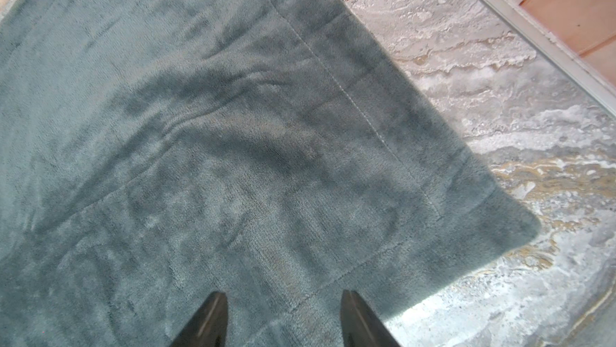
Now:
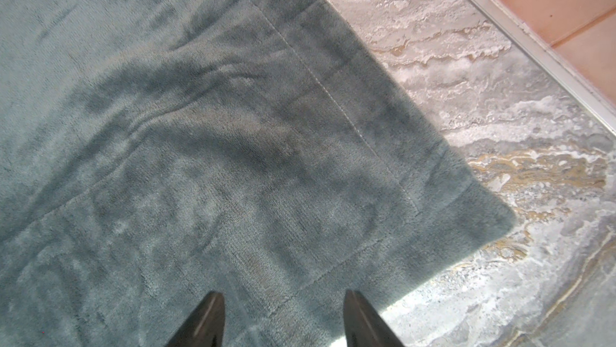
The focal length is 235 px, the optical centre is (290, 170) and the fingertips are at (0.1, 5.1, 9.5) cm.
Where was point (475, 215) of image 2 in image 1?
[498, 221]
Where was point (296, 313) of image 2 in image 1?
[316, 311]
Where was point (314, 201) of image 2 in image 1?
[335, 203]
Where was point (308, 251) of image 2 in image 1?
[329, 251]
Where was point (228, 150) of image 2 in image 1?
[254, 152]
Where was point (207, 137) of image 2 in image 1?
[235, 139]
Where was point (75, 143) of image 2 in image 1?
[114, 143]
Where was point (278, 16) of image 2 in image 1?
[305, 27]
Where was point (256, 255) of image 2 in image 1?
[279, 253]
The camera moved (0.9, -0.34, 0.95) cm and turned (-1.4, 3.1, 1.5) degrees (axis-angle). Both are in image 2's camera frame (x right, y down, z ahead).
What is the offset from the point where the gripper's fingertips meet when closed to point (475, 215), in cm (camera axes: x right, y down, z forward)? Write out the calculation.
Same point in image 1: (498, 221)
Lens distortion: small
With the camera's turn undone = (498, 221) rotated by (1.4, -3.1, -1.5) degrees = (477, 208)
Parallax in y = 208 - 215 = -7 px, too small to triangulate
Depth: about 17.2 cm
Right of the camera: about 13.6 cm
Down from the camera: about 3.1 cm
Offset = (right, down, depth) - fingertips = (13.6, 3.1, 17.2) - (0.1, 5.1, 9.5) = (13.5, -2.0, 7.7) cm
Would closing now pinch that exact spot? no
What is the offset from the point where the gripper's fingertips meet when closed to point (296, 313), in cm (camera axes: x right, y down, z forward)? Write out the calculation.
Same point in image 1: (316, 311)
Lens distortion: small
With the camera's turn undone = (316, 311) rotated by (1.4, -3.1, -1.5) degrees = (306, 302)
Parallax in y = 302 - 313 = -11 px
Pixels from centre = 302 - 170 = 132 px
Depth = (focal length * move down - pixels from centre * move ahead) / parallax = (235 * (-0.34) - 132 * 0.95) / (-11) = (-79.9 - 125.4) / (-11) = -205.3 / (-11) = 18.7 cm
Right of the camera: about 0.5 cm
Down from the camera: about 10.6 cm
Offset = (right, down, depth) - fingertips = (0.5, 10.6, 18.7) - (0.1, 5.1, 9.5) = (0.4, 5.5, 9.2) cm
Would closing now pinch that exact spot? no
